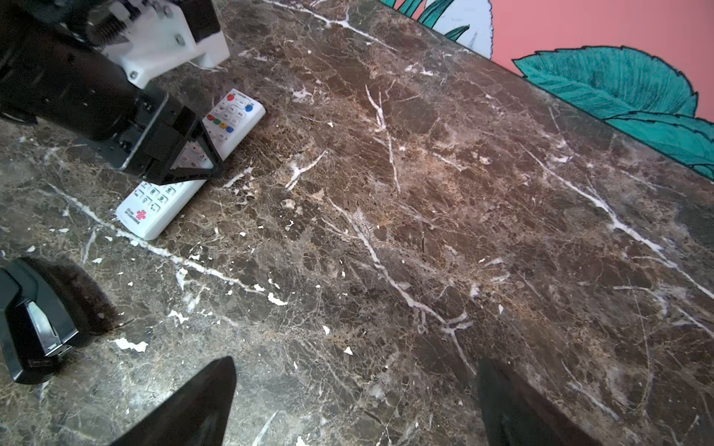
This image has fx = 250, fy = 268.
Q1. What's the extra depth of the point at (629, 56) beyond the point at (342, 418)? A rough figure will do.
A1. 12 centimeters

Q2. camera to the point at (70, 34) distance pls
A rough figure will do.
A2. 16 centimeters

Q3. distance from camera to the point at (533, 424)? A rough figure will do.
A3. 6 centimeters

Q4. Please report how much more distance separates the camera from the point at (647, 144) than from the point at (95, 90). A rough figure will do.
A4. 21 centimeters

